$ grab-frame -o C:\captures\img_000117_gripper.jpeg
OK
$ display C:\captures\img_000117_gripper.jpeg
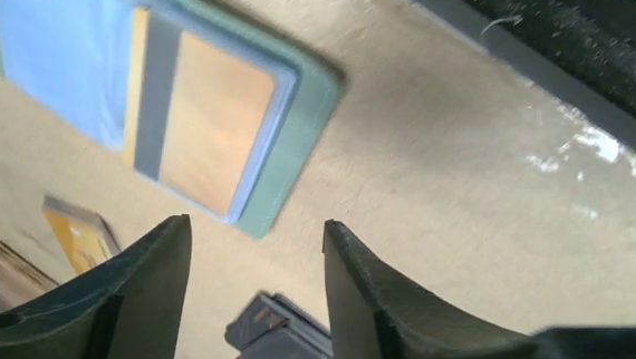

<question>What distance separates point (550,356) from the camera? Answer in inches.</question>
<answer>about 1.4 inches</answer>
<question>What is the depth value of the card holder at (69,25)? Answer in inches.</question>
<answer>about 6.9 inches</answer>
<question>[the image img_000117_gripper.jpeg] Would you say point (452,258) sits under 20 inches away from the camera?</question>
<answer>yes</answer>
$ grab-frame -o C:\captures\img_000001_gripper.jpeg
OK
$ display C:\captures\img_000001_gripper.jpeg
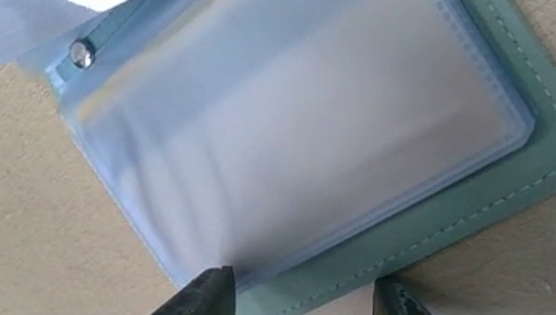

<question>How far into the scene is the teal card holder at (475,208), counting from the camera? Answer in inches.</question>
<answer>about 5.0 inches</answer>
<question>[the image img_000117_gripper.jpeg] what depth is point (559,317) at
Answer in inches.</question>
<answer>about 7.2 inches</answer>
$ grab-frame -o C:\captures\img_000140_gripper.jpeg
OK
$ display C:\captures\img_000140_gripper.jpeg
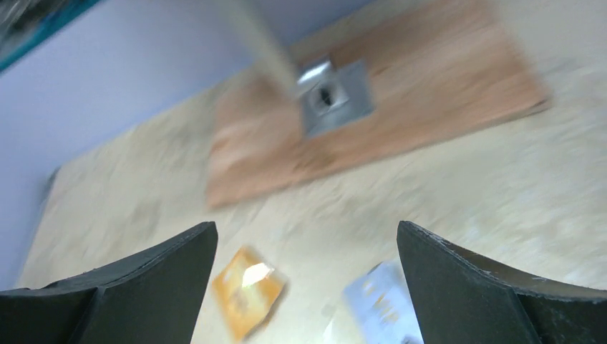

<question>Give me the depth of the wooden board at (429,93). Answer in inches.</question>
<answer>about 14.5 inches</answer>
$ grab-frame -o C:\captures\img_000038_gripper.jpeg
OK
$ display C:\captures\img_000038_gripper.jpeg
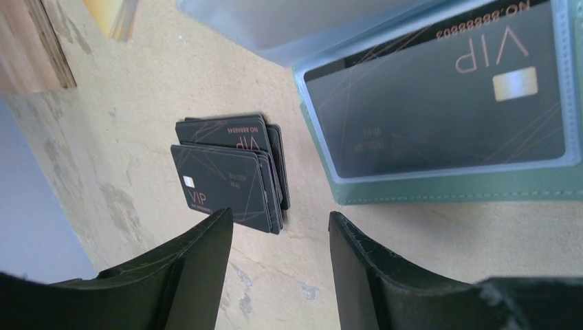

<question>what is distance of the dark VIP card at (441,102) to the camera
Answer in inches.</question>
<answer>about 4.2 inches</answer>
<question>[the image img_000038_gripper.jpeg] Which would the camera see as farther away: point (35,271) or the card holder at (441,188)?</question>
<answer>point (35,271)</answer>
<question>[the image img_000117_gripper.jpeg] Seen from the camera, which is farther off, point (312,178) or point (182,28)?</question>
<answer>point (312,178)</answer>
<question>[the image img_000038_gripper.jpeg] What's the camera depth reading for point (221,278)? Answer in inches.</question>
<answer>about 4.7 inches</answer>
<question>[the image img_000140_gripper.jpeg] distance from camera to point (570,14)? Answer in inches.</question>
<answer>about 13.4 inches</answer>
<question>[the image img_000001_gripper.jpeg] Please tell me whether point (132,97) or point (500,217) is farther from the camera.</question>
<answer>point (132,97)</answer>
